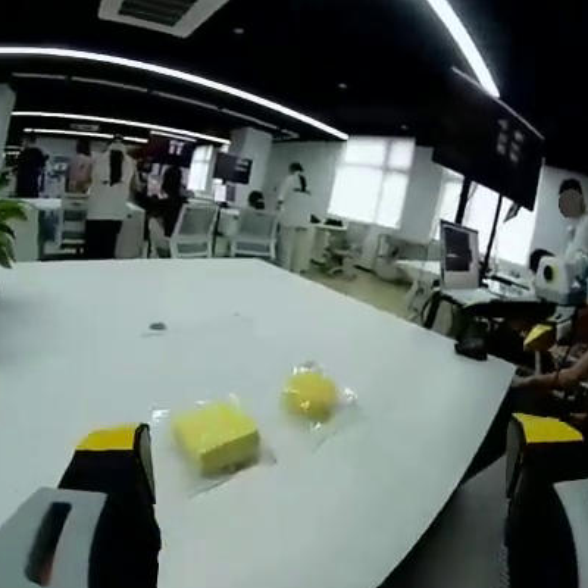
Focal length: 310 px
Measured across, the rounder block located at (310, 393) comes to 7.8 centimetres.
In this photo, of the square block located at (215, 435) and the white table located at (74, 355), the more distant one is the white table.
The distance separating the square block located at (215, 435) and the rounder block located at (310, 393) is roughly 16.9 centimetres.
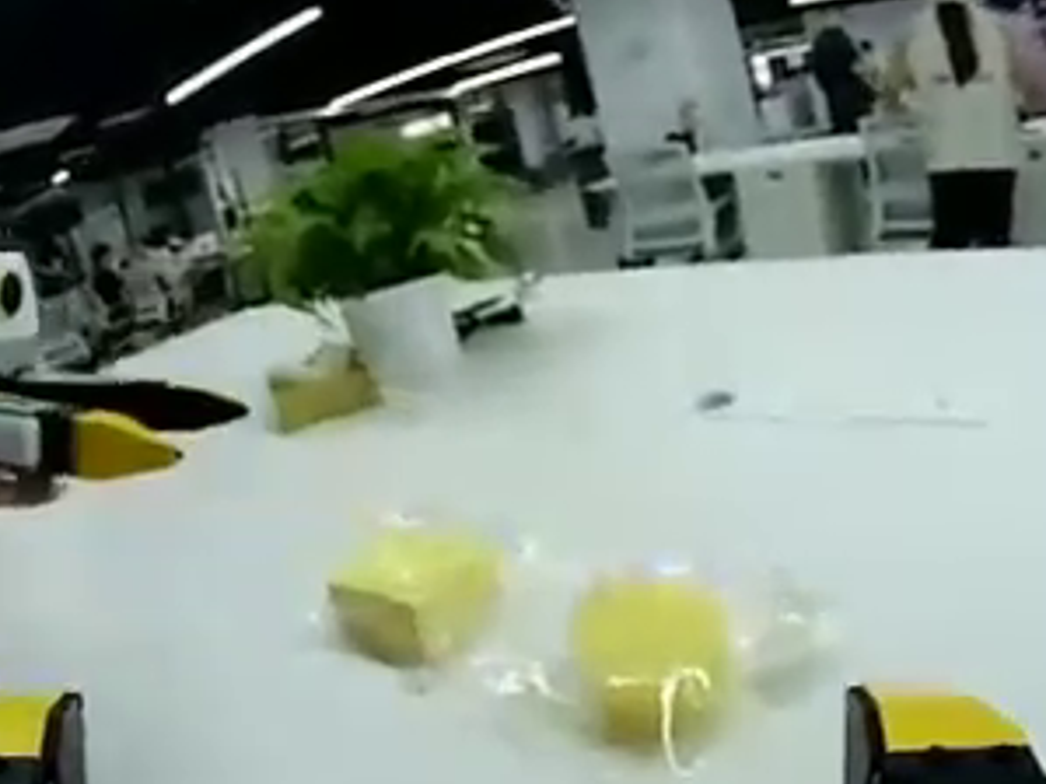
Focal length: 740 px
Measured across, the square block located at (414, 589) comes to 10.2 centimetres.
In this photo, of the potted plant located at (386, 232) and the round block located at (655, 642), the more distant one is the potted plant.
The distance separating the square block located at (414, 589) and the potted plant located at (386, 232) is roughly 54.0 centimetres.
